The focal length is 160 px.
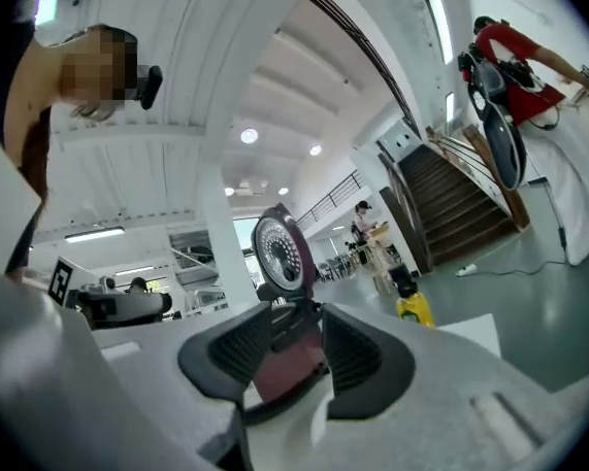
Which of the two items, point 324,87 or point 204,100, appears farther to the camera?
point 324,87

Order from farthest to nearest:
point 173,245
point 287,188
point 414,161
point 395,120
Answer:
1. point 287,188
2. point 395,120
3. point 414,161
4. point 173,245

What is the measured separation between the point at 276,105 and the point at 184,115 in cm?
380.8

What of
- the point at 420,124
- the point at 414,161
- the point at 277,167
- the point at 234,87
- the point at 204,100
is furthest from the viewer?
the point at 277,167

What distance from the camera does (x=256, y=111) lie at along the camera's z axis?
3.748m

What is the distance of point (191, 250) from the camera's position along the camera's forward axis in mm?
1492

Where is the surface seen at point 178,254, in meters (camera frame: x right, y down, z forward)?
(-1.221, 0.209, 1.430)

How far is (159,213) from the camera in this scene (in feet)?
7.999

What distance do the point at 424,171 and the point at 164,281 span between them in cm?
879.5

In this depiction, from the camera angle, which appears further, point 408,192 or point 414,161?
point 414,161

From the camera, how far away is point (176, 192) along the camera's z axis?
221.6 cm

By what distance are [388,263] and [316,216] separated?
5320 millimetres

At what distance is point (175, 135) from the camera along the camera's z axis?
1226mm

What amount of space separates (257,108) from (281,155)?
2.215m

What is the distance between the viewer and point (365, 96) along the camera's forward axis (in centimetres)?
413.5

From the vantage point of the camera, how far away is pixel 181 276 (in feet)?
5.001

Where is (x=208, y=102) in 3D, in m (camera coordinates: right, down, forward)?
(-0.911, -1.392, 1.192)

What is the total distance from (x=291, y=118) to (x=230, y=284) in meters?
5.427

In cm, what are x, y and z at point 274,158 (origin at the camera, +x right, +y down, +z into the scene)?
(-79.0, -309.3, 577.6)

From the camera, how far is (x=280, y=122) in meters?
4.438

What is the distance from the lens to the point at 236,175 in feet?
18.634

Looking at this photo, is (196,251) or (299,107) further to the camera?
(299,107)

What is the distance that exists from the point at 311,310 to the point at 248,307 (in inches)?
12.23
